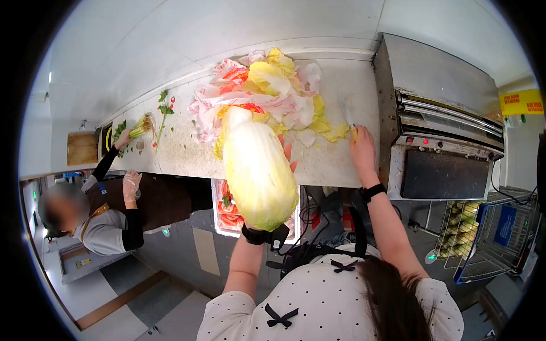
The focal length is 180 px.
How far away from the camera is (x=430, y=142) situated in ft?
1.106

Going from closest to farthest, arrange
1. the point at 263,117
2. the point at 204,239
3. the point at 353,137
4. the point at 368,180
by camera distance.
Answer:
the point at 368,180 < the point at 353,137 < the point at 263,117 < the point at 204,239

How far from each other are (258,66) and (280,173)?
372 millimetres

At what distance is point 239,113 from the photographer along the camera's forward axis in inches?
18.86

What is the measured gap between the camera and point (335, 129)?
1.646 feet

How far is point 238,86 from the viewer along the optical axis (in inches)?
17.50

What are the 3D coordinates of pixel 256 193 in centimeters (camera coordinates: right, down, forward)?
(-4.0, 2.5, 23.0)

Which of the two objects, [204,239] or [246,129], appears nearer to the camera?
[246,129]

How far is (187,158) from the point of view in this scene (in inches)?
25.70

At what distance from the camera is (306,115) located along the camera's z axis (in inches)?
19.13

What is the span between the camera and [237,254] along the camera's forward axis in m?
0.356

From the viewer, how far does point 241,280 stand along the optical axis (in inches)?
13.09

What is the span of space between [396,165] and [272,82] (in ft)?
1.329

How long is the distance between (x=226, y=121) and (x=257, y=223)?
0.355 meters

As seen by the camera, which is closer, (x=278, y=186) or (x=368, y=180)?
(x=278, y=186)

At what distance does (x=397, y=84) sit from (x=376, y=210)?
0.298 meters

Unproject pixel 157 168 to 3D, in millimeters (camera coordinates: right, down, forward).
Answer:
(-647, -32, 707)

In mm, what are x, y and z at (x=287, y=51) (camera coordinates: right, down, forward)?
(5, -396, 462)

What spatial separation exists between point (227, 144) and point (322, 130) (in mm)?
331

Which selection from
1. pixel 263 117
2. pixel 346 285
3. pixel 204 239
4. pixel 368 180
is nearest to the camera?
pixel 346 285

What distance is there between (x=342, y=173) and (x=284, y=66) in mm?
379

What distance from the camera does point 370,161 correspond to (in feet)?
1.320

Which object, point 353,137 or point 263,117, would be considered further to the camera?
point 263,117
